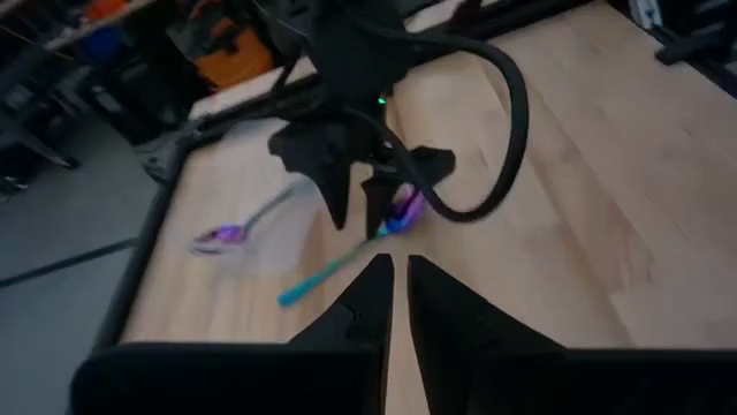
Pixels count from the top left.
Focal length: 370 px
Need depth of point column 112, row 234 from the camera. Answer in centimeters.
213.4
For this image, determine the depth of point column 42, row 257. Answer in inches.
88.1
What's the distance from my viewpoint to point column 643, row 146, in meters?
0.374
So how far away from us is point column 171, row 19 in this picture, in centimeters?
262.6
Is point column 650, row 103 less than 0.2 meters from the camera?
no
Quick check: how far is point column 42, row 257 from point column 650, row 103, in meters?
2.968
